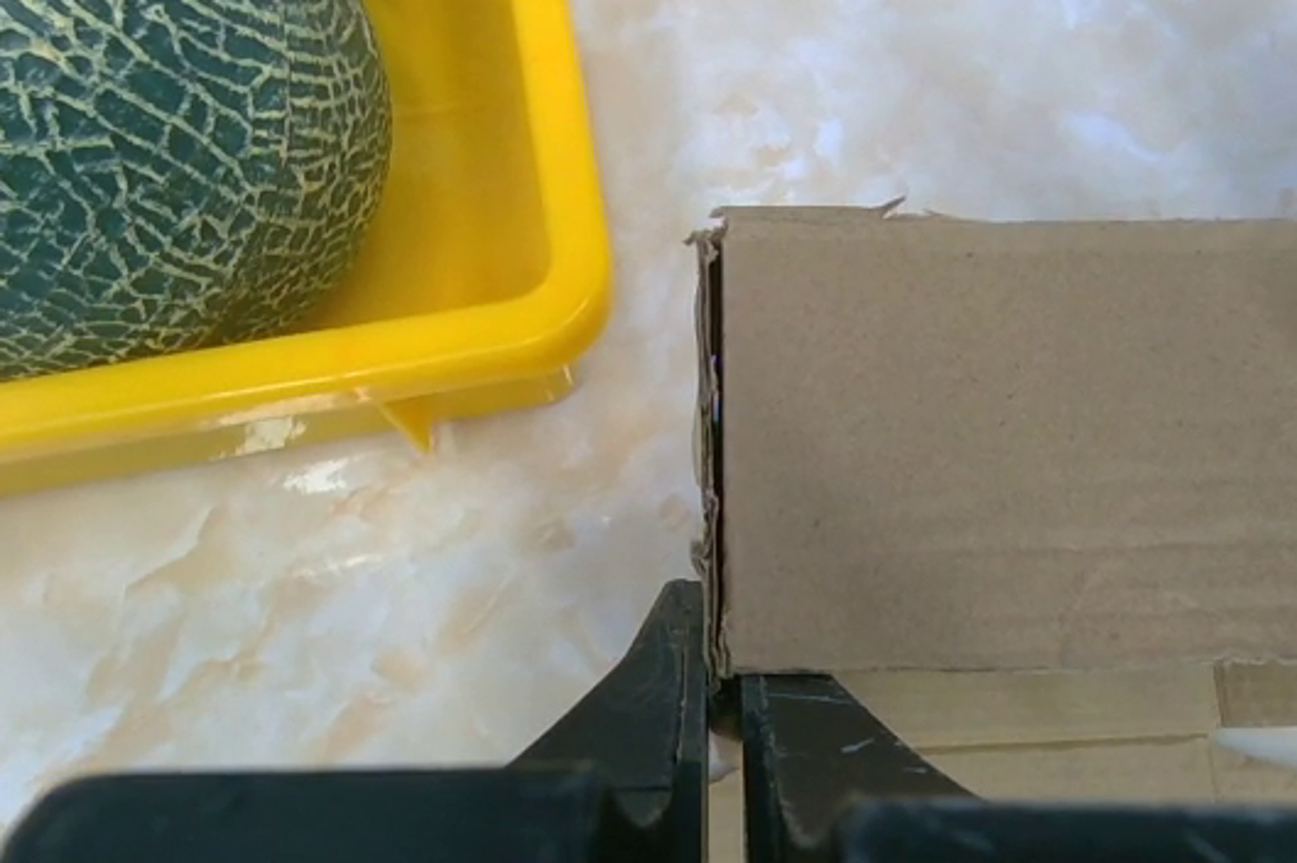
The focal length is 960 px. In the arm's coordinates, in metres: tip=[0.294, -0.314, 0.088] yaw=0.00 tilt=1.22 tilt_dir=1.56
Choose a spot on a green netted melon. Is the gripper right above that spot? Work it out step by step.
Green netted melon: at (158, 99)
Where the gripper would land: (729, 605)
Gap right in the picture ~ -0.090 m
Gap up in the picture ~ 0.074 m
Picture right, in the arm's axes = (cos(yaw), sin(yaw)) = (cos(0.00), sin(0.00)) = (1.000, 0.000)
Picture up, in the arm's axes = (-sin(yaw), cos(yaw)) = (0.000, 1.000)
Move = gap right * picture right + gap up * picture up = -0.090 * (1.000, 0.000) + 0.074 * (0.000, 1.000) = (-0.090, 0.074) m
New position = tip + move = (0.294, -0.314) + (-0.090, 0.074) = (0.204, -0.240) m
Length of the move = sqrt((-0.090)**2 + 0.074**2) = 0.117 m
Lined up (within 0.02 m)? 0.117 >= 0.02, so no
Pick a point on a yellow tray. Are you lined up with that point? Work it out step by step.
Yellow tray: at (469, 310)
Where the gripper would land: (729, 605)
Gap right in the picture ~ -0.048 m
Gap up in the picture ~ 0.056 m
Picture right, in the arm's axes = (cos(yaw), sin(yaw)) = (cos(0.00), sin(0.00)) = (1.000, 0.000)
Picture up, in the arm's axes = (-sin(yaw), cos(yaw)) = (0.000, 1.000)
Move = gap right * picture right + gap up * picture up = -0.048 * (1.000, 0.000) + 0.056 * (0.000, 1.000) = (-0.048, 0.056) m
New position = tip + move = (0.294, -0.314) + (-0.048, 0.056) = (0.246, -0.258) m
Length of the move = sqrt((-0.048)**2 + 0.056**2) = 0.074 m
Lined up (within 0.02 m)? 0.074 >= 0.02, so no
